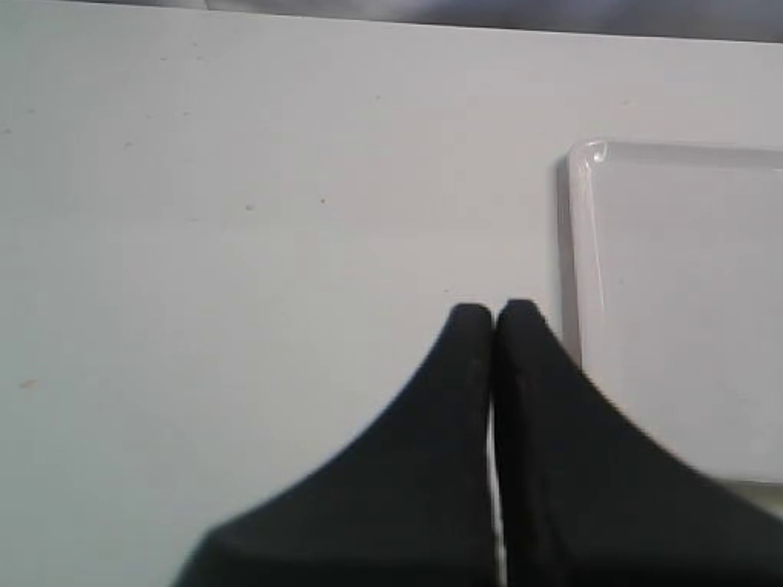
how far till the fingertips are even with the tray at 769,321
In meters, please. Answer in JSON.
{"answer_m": 0.23}

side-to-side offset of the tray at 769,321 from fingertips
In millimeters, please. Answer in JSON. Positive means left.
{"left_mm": -140}

